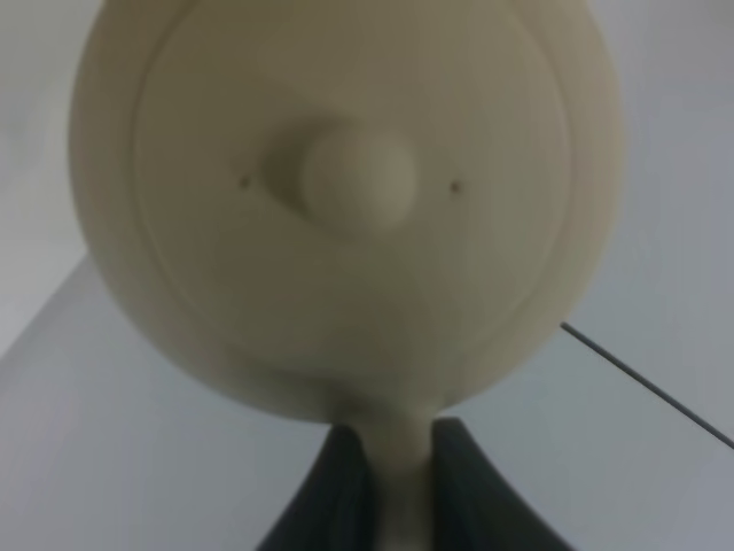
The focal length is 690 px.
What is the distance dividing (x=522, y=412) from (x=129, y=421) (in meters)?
0.165

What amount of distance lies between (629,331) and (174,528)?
0.203 metres

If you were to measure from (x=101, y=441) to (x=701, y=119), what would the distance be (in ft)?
0.897

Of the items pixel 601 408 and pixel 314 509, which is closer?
pixel 314 509

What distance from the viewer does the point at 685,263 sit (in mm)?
277

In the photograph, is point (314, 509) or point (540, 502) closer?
point (314, 509)

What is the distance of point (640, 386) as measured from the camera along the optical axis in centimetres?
28.4

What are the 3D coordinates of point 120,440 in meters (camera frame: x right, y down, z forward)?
(-0.101, 0.066, 0.289)

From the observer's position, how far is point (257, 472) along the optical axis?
0.284 metres

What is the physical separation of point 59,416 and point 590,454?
220 mm

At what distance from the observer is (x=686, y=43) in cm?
27.2

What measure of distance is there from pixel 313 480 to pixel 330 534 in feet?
0.045

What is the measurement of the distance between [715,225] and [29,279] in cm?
25.6

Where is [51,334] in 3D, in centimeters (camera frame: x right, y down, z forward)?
(-12.1, 2.1, 26.9)

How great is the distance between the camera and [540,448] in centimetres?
29.4

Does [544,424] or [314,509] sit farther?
[544,424]

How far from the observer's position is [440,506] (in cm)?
9.9

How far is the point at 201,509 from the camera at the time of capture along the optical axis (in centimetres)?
28.5

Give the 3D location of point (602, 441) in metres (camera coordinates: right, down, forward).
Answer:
(0.099, 0.067, 0.289)

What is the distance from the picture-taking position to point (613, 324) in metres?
0.285

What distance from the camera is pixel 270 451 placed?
11.17 inches
